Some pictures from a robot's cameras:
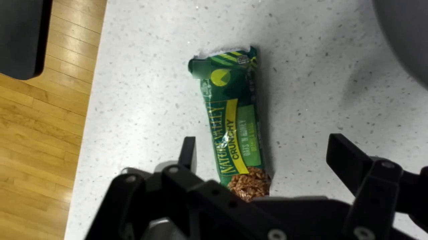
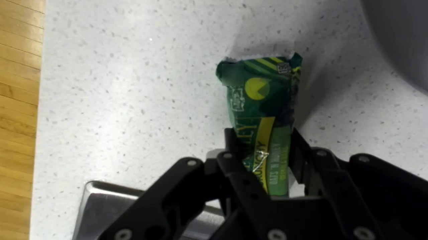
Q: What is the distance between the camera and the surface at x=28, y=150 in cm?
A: 122.5 cm
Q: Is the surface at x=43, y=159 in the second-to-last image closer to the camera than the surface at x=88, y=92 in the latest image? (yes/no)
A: no
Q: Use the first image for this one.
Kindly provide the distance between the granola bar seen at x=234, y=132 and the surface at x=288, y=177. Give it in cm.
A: 8.1 cm
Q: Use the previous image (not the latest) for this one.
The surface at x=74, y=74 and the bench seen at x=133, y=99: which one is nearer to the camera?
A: the bench seen at x=133, y=99
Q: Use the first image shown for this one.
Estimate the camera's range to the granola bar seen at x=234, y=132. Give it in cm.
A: 18.5 cm
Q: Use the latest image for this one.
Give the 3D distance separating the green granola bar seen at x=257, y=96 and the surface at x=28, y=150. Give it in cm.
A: 146.5 cm
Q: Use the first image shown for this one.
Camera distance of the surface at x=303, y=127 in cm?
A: 20.7 cm
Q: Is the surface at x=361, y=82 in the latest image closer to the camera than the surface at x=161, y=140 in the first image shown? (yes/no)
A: yes
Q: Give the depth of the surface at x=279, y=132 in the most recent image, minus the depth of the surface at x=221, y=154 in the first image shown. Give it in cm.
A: -4.9 cm
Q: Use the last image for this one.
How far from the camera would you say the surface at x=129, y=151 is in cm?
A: 19.8 cm
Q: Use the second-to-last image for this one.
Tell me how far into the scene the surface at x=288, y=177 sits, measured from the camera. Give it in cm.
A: 22.7 cm
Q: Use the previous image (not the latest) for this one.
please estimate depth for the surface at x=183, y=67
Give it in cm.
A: 19.5 cm
